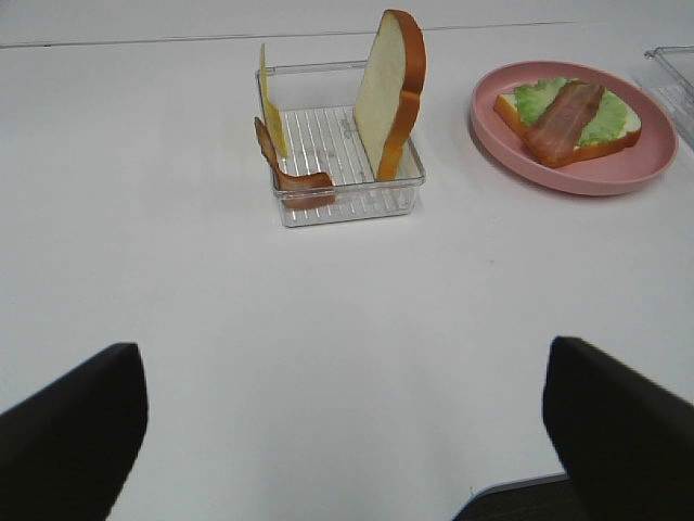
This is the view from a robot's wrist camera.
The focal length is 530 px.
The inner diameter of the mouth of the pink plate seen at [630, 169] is 0.19m.
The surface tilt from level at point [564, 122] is 5 degrees.
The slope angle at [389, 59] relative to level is 82 degrees.
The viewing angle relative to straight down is 38 degrees.
